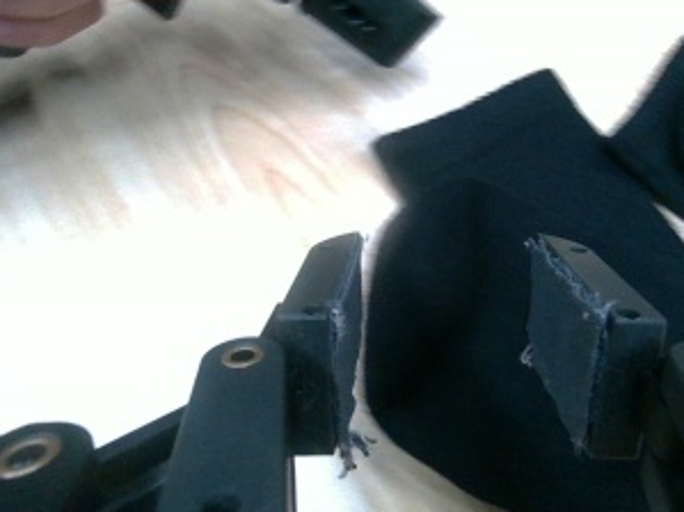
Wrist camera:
Is it the case that the spot at column 506, row 14 is closer to the camera than the spot at column 211, row 344? Answer in JSON.
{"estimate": false}
At what distance from the camera does the spot at column 69, row 142 appear, in inches? Answer in JSON.
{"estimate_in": 7.8}
From this vantage point, how far off is the spot at column 376, row 193, in inches? Answer in JSON.
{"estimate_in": 6.7}
Looking at this photo, what's the depth of the spot at column 538, row 314, in inches? Answer in JSON.
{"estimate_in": 3.6}
Estimate depth: the spot at column 353, row 10. (in inches) Answer in JSON.
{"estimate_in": 6.1}
